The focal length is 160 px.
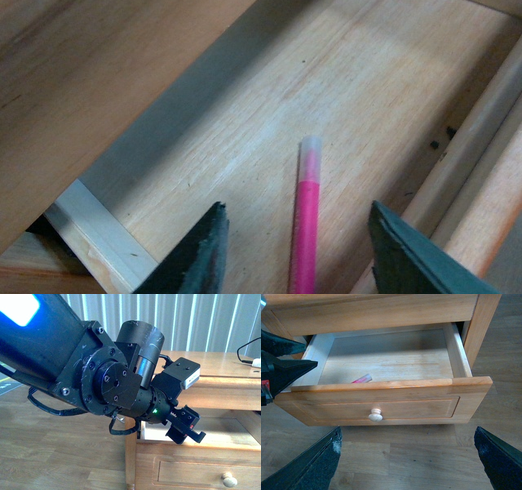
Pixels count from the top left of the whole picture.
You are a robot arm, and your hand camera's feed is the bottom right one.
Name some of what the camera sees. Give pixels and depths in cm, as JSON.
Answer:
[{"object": "pink marker", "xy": [362, 379], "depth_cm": 39.1}]

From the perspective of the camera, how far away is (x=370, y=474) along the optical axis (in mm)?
561

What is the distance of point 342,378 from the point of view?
0.413 meters

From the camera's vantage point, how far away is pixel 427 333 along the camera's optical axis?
0.461 m

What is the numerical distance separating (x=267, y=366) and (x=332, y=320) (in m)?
0.164

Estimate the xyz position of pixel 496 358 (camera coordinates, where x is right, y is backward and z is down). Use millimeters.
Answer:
(496, -764, -167)

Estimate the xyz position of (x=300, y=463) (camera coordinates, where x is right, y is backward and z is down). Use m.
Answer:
(-0.038, -0.068, 0.029)

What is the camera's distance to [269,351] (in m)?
0.249

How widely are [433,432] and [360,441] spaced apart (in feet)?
0.920

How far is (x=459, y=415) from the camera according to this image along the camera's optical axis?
0.307 metres

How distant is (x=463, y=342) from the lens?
1.145 feet

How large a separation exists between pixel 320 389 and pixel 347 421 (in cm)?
11.5

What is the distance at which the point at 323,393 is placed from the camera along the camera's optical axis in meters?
0.265

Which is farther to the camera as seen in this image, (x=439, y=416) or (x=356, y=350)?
(x=356, y=350)

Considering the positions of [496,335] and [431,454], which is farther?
[496,335]

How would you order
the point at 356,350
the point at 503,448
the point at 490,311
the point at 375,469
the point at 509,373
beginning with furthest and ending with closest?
1. the point at 509,373
2. the point at 375,469
3. the point at 356,350
4. the point at 490,311
5. the point at 503,448

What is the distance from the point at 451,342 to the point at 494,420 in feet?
1.335

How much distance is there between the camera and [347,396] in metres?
0.266
